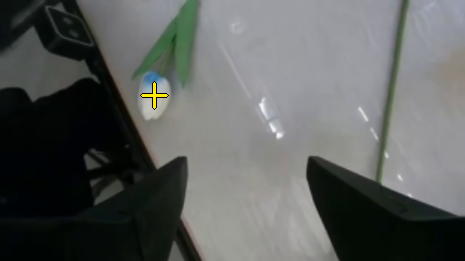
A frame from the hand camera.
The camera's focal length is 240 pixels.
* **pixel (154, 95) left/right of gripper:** left
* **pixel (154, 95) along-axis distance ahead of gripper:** 15 centimeters
